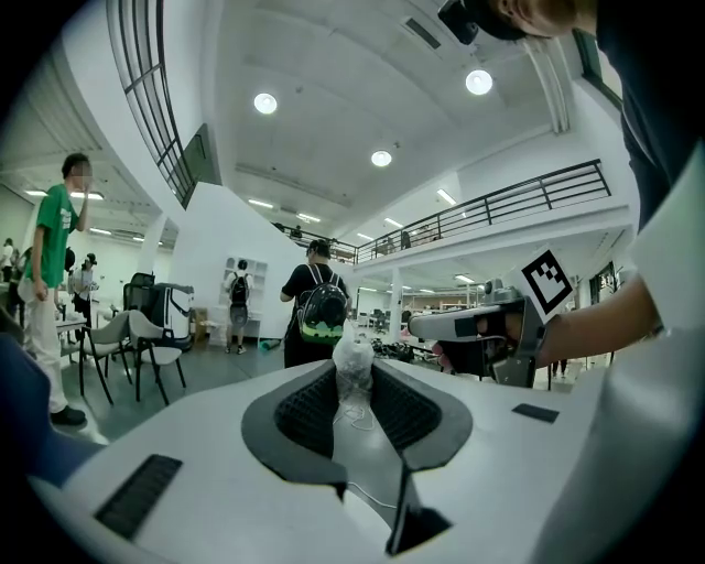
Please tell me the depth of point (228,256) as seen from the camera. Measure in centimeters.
362.7 cm

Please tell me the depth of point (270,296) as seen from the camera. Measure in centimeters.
411.5 cm

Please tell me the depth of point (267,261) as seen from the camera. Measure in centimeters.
419.1 cm

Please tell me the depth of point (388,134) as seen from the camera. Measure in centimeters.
436.5 cm

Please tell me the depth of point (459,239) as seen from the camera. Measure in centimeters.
369.1 cm

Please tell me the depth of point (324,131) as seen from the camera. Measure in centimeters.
439.8 cm

